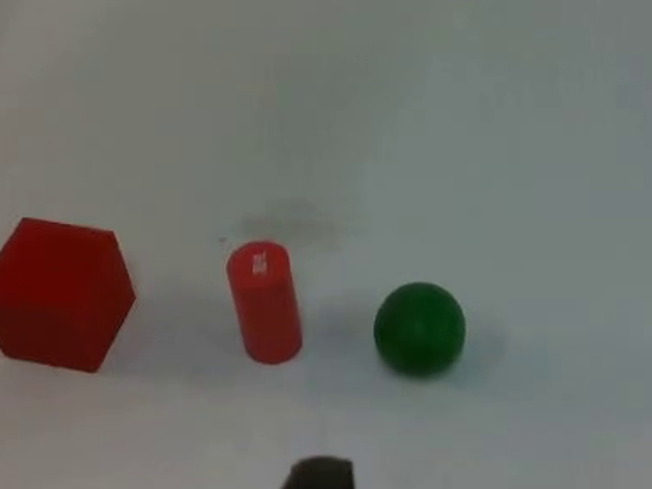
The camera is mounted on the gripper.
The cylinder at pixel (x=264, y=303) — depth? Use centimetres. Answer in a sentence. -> I'd estimate 47.2 centimeters.
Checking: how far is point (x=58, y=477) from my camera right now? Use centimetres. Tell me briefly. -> Looks like 46.7 centimeters.
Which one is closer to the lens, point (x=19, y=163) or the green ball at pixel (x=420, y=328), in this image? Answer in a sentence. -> The closer one is the green ball at pixel (x=420, y=328).
